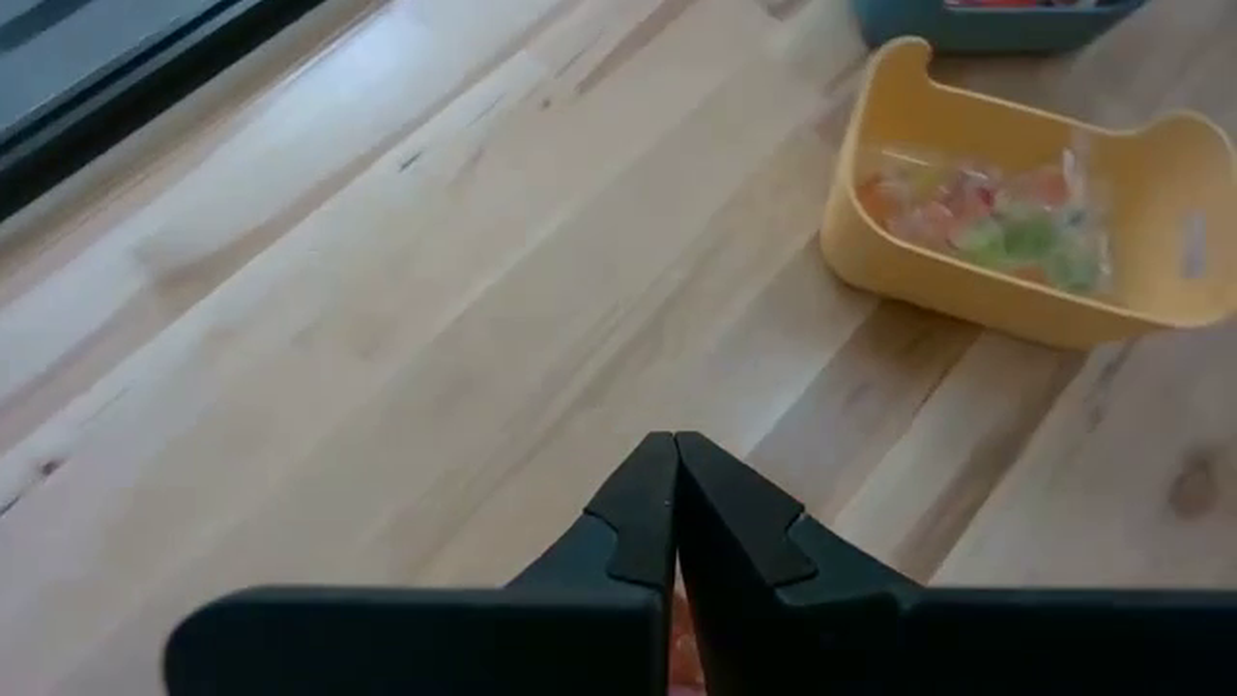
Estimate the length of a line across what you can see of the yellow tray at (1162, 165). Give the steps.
Real size ≈ 10.2 cm
Edge pixels: (1010, 331), (1068, 119)
Size in pixels = √((1068 − 1010)² + (331 − 119)²) = 220 px
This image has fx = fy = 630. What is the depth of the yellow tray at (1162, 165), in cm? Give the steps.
Depth = focal length × real size / size in pixels = 630 × 10.2 / 220 = 29.2 cm
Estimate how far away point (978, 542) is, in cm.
26.1
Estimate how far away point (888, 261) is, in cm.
25.5
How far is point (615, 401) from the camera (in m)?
0.27
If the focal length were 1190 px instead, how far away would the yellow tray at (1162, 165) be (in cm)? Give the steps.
Depth = focal length × real size / size in pixels = 1190 × 10.2 / 220 = 55.2 cm
